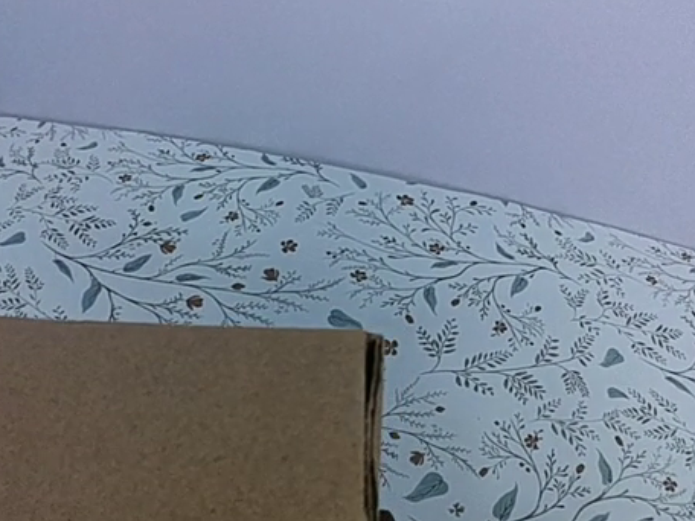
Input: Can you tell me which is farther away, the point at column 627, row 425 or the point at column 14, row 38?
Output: The point at column 14, row 38.
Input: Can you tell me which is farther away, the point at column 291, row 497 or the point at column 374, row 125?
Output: The point at column 374, row 125.
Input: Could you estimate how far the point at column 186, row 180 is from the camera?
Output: About 55.1 centimeters.
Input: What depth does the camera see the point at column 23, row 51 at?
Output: About 54.4 centimeters.
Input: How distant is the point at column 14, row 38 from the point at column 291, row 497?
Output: About 70.7 centimeters.
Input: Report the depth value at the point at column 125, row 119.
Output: About 60.3 centimeters.
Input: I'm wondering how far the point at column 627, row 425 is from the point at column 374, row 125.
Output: About 39.7 centimeters.
